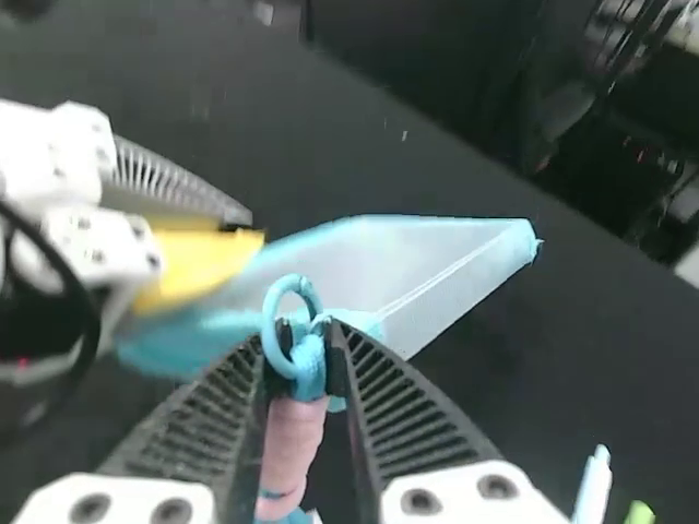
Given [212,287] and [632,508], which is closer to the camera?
[212,287]

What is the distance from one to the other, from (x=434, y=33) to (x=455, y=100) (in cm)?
10.1

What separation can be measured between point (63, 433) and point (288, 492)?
13.6 centimetres

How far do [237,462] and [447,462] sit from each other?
0.04 meters

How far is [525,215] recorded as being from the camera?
1.341 feet

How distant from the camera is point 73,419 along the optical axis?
0.735 feet

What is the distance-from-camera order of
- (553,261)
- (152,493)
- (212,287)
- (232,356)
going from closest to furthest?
1. (152,493)
2. (232,356)
3. (212,287)
4. (553,261)

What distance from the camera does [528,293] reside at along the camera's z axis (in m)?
0.35

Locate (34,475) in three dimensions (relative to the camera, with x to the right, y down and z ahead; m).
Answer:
(-0.128, 0.091, 0.205)

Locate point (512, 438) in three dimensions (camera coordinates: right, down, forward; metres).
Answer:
(0.091, 0.098, 0.267)

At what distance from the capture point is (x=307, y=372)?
4.83 inches

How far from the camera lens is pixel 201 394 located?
10.0 cm

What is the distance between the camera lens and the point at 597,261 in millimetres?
388

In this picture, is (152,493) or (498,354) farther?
(498,354)

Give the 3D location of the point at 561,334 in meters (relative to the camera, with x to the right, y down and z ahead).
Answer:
(0.143, 0.052, 0.326)

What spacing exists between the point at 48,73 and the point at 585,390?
46.2cm

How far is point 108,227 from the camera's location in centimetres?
14.6

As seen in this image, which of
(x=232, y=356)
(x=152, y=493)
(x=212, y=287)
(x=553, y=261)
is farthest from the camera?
(x=553, y=261)

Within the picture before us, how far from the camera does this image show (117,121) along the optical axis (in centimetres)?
38.1

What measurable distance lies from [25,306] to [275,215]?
0.728ft

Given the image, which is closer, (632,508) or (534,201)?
(632,508)

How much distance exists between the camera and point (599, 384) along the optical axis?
0.30 m

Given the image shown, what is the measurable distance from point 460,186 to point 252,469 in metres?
0.35
